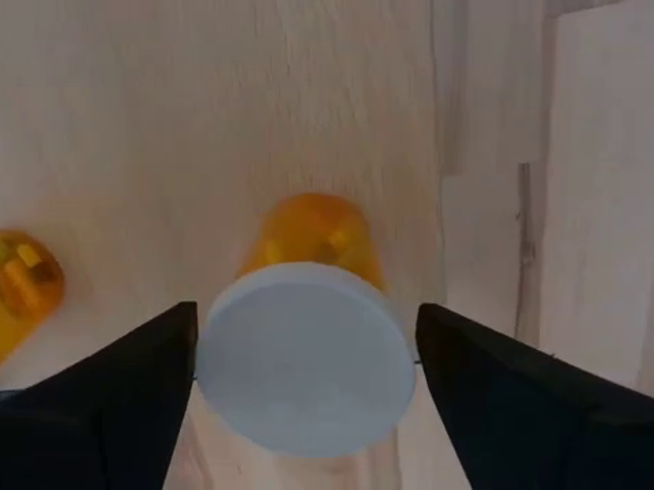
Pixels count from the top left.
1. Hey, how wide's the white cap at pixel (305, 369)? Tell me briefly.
Probably around 4.1 cm.
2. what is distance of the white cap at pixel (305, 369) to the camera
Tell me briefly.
That's 8.4 cm.
